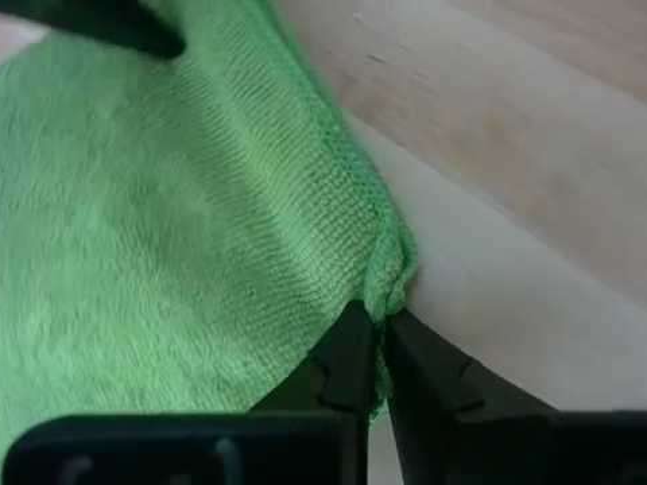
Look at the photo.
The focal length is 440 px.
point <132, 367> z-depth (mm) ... 131
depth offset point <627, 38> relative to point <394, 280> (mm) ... -26
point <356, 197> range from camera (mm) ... 116
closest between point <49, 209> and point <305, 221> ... point <305, 221>
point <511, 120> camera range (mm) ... 89
